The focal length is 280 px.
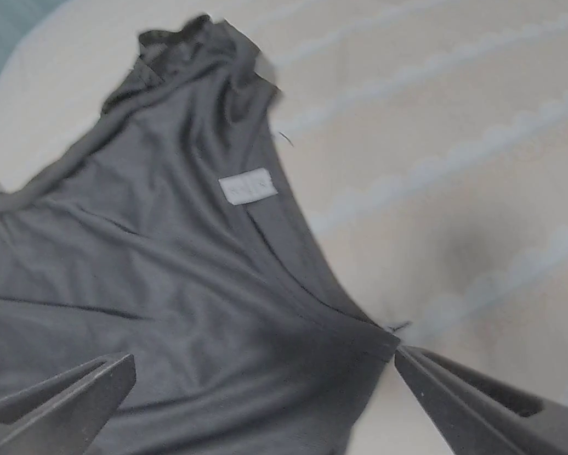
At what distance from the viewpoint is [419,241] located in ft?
0.508

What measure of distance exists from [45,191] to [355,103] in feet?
1.084

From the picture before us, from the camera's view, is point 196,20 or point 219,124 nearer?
point 219,124

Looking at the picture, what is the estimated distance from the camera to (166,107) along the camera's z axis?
0.240m

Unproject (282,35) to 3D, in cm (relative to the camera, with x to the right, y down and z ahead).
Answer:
(0.2, -18.5, 24.1)

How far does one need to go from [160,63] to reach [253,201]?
19.4 cm

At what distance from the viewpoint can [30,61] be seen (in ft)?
1.768

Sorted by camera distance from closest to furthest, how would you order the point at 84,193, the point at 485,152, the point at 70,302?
the point at 485,152 → the point at 70,302 → the point at 84,193

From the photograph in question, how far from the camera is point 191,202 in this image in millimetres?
195

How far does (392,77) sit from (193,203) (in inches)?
6.95

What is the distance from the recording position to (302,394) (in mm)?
140

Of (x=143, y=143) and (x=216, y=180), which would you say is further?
(x=143, y=143)

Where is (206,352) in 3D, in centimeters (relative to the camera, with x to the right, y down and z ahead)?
(-4.6, 7.6, 16.1)

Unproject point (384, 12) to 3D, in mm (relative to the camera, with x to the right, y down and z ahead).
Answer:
(98, -197, 219)

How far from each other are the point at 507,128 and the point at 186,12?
40.1 cm

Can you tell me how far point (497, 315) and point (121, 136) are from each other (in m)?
0.326

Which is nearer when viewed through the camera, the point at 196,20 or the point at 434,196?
the point at 434,196

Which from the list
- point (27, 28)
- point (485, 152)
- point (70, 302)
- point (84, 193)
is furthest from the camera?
point (27, 28)

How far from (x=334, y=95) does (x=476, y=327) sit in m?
0.178

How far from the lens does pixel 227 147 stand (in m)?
0.204

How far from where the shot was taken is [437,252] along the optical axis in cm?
15.0

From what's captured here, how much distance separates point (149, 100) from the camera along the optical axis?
24.7 centimetres

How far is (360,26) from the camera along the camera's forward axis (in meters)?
0.220
